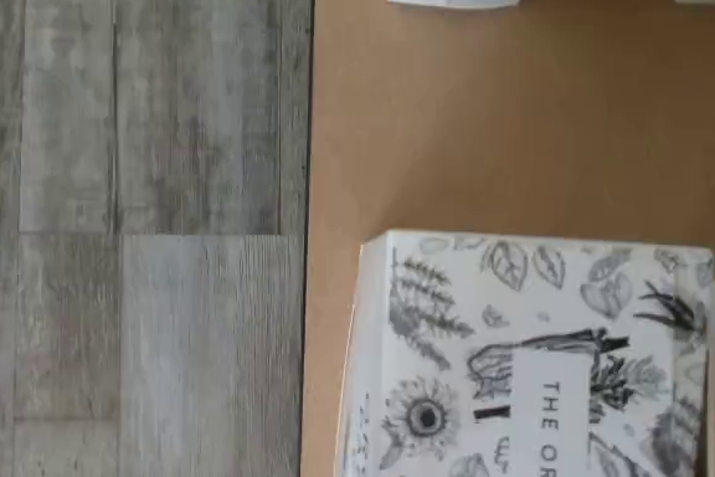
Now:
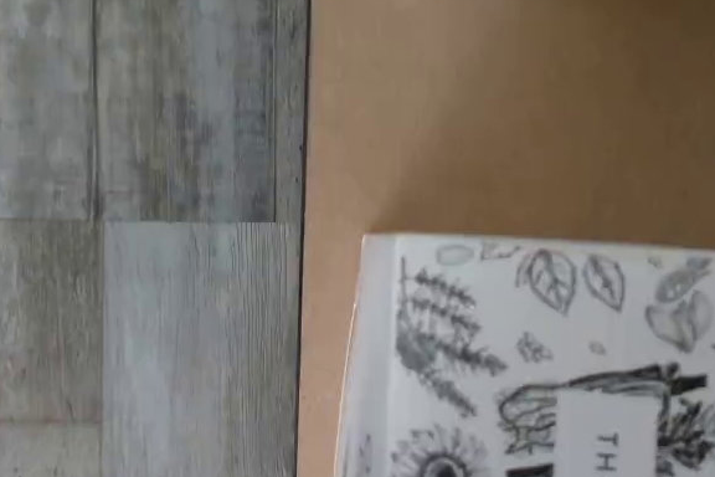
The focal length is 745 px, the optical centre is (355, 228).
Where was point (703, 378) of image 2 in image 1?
[625, 339]
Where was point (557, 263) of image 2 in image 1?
[513, 252]
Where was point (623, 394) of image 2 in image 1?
[564, 351]
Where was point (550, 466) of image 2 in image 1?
[508, 407]
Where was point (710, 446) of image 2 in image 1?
[632, 392]
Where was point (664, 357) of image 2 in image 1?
[595, 323]
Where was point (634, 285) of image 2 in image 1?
[572, 268]
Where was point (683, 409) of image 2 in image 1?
[610, 363]
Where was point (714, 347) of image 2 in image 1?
[634, 315]
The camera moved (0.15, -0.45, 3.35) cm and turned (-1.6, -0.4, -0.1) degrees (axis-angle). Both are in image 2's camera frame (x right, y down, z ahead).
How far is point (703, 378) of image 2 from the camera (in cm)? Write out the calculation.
Same point in image 1: (625, 339)
Lens distortion: small
Corrected for the turn = (625, 339) rotated by (1.6, 0.4, 0.1) degrees = (630, 319)
Parallax in x = 630 − 703 = -73 px
Pixels from centre = 630 − 355 = 275 px
Depth = (focal length × move right − pixels from centre × move ahead) / parallax = (745 × 0.15 − 275 × 3.35) / (-73) = (111.75 − 921.25) / (-73) = -809.5 / (-73) = 11.1 cm
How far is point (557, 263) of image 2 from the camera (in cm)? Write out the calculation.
Same point in image 1: (513, 252)
Lens distortion: small
Corrected for the turn = (513, 252) rotated by (1.6, 0.4, 0.1) degrees = (518, 231)
Parallax in x = 518 − 557 = -39 px
Pixels from centre = 518 − 355 = 163 px
Depth = (focal length × move right − pixels from centre × move ahead) / parallax = (745 × 0.15 − 163 × 3.35) / (-39) = (111.75 − 546.05) / (-39) = -434.3 / (-39) = 11.1 cm
